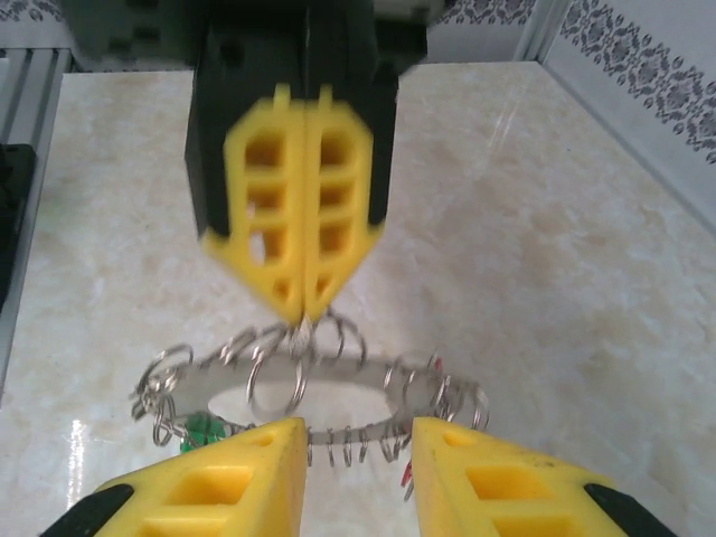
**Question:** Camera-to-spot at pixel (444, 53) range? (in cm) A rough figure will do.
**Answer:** 74 cm

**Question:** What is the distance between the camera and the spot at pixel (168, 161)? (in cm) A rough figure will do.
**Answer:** 47 cm

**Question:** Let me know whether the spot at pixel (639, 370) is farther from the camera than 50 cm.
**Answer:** no

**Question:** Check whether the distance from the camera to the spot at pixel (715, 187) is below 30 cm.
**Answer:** no

